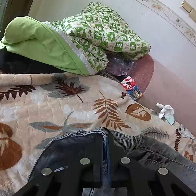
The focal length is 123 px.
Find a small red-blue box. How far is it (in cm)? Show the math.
Pixel: (131, 88)
Edge pixels: (125, 78), (139, 98)
Apparent size = sqrt((139 - 125)**2 + (98 - 78)**2) = 24 px
True size ~ 12.3 cm
Depth = focal length * true size / apparent size = 123 * 12.3 / 24 = 63.0 cm
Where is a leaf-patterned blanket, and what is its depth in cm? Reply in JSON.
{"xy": [3, 111], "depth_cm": 21.7}
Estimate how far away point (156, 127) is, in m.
0.51
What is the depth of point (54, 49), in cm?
34.6
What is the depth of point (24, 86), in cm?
30.0
